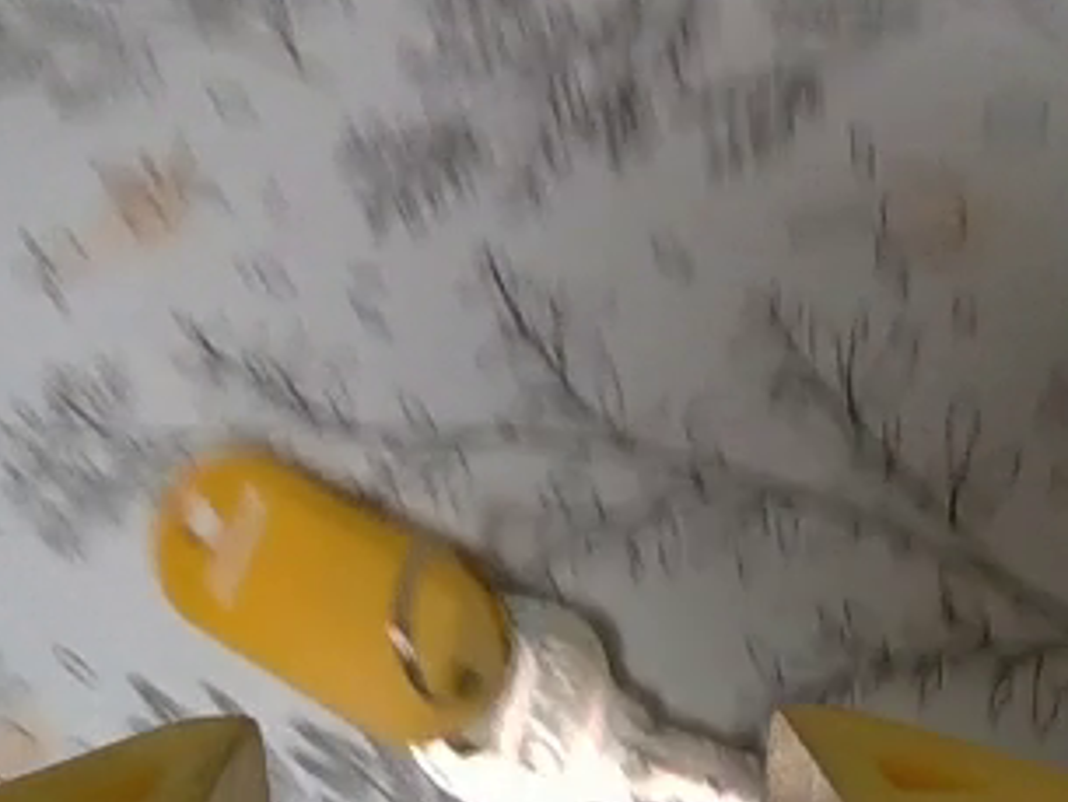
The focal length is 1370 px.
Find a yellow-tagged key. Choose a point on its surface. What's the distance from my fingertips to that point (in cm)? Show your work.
Where the fingertips would meet: pixel (517, 775), depth: about 9.3 cm
Yellow-tagged key: pixel (362, 607), depth: about 15.6 cm
Forward = object depth - fingertip depth = 15.6 - 9.3 = 6.3 cm
Right of the fingertips: about -1.7 cm
Down from the fingertips: about 0.5 cm
Total distance = sqrt(forward^2 + right^2 + down^2) = sqrt(6.3^2 + (-1.7)^2 + 0.5^2) = 6.5 cm
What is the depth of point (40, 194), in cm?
18.3
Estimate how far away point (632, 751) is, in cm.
15.0
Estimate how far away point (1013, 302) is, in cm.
14.5
